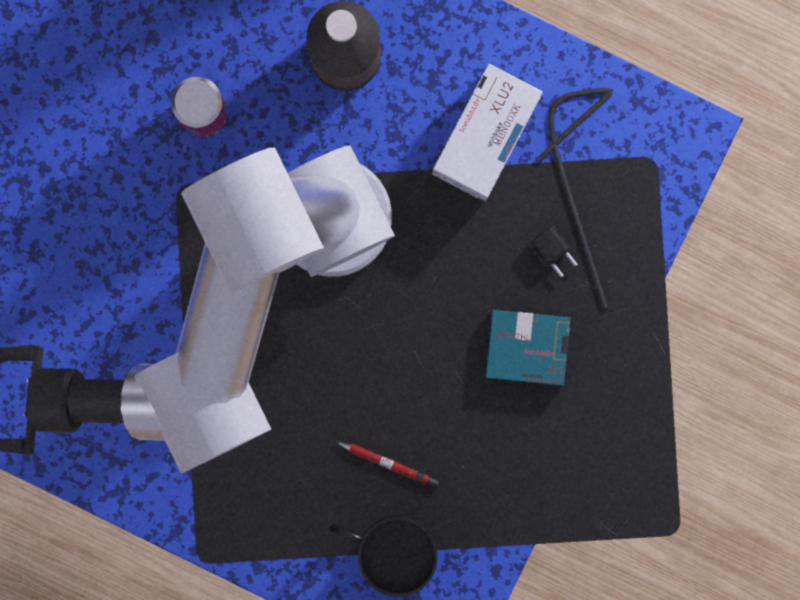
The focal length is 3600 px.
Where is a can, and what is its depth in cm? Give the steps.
Location: (199, 107)
Endpoints: (178, 118), (221, 95)
Size in pixels = sqrt((221 - 178)^2 + (118 - 95)^2) = 49 px
Real size ≈ 5.1 cm
Depth = focal length * real size / size in pixels = 3600 * 5.1 / 49 = 374.7 cm
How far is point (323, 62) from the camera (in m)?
3.70
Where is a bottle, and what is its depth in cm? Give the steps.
Location: (344, 45)
Endpoints: (307, 46), (379, 46)
Size in pixels = 379 - 307 = 72 px
Real size ≈ 7.4 cm
Depth = focal length * real size / size in pixels = 3600 * 7.4 / 72 = 370.0 cm
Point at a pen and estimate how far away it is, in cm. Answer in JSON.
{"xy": [390, 464], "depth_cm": 386.7}
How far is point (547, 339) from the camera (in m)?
3.85
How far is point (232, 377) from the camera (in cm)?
344.7
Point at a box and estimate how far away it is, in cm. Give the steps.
Location: (487, 132)
Endpoints: (458, 187), (515, 78)
Size in pixels = sqrt((515 - 458)^2 + (187 - 78)^2) = 123 px
Real size ≈ 13.1 cm
Depth = focal length * real size / size in pixels = 3600 * 13.1 / 123 = 383.4 cm
